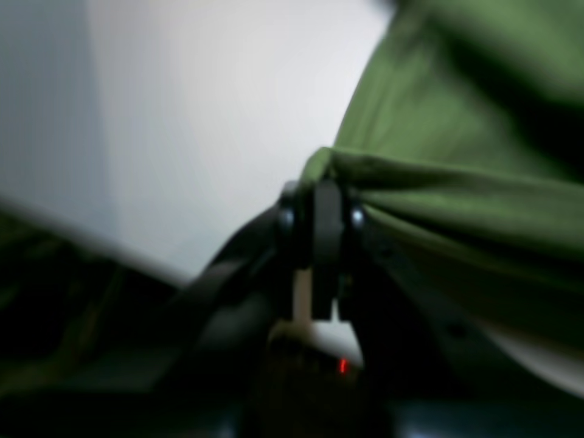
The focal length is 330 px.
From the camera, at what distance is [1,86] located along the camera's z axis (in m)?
0.201

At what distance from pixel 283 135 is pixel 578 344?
0.160 m

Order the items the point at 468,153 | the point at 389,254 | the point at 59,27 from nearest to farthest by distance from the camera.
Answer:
the point at 389,254 → the point at 468,153 → the point at 59,27

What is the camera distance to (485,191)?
5.25 inches

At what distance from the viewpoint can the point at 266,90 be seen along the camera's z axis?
0.180m

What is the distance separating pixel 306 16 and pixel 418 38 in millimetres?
65

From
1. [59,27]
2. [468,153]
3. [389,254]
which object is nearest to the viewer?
[389,254]

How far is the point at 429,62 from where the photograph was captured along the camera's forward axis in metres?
0.161

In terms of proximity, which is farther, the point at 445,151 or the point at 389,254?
the point at 445,151

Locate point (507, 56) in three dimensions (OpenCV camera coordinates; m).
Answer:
(0.103, -0.078, 0.152)

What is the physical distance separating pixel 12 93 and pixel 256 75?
5.63 inches

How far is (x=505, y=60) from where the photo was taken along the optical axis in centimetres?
15.2

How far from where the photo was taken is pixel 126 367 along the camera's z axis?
5.4 cm

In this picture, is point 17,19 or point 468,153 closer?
point 468,153

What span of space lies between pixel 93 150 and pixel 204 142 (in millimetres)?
61

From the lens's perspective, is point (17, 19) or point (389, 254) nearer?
point (389, 254)

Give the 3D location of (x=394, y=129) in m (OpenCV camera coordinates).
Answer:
(0.049, -0.043, 0.155)

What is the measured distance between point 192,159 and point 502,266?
154 mm

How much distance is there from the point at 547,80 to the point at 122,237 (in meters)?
0.216

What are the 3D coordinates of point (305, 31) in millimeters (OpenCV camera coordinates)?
(8, -105, 186)

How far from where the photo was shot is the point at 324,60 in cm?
18.0

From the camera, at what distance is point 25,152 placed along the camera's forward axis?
187 mm

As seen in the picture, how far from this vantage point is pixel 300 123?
0.172m
